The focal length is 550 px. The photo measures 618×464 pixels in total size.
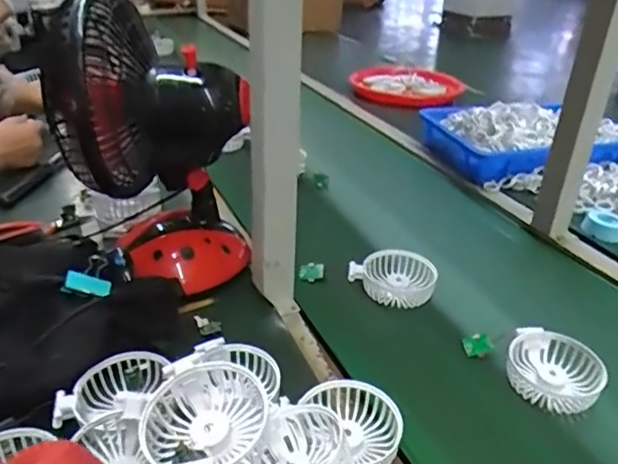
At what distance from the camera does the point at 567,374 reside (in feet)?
1.80

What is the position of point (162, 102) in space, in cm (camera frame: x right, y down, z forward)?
(-14.9, -13.1, 55.9)

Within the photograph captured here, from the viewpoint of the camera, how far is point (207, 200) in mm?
695

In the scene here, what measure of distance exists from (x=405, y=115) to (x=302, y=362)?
96.2 centimetres

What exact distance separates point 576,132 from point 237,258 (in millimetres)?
473

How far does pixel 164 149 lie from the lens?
1.886 ft

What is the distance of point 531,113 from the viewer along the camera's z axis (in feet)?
3.38

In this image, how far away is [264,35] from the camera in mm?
475

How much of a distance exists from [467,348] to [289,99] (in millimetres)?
314

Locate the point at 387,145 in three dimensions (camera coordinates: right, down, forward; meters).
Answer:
(0.132, -0.146, 0.925)

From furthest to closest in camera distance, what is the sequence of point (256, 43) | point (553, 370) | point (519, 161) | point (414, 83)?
point (414, 83) → point (519, 161) → point (553, 370) → point (256, 43)

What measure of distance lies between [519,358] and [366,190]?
0.45 meters

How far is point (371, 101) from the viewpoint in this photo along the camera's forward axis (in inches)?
52.84

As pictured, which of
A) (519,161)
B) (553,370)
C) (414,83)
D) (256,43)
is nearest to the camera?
(256,43)

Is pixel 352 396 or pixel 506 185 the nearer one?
pixel 352 396

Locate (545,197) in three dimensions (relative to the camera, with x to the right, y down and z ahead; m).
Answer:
(0.339, -0.049, 0.790)

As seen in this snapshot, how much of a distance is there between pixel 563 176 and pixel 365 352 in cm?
36.6

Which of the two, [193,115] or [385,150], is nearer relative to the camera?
[193,115]

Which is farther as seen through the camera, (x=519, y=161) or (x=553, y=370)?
(x=519, y=161)

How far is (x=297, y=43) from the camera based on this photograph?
0.49m

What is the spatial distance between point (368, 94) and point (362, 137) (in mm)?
468

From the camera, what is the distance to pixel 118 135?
1.709 ft

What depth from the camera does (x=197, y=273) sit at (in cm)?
67.5
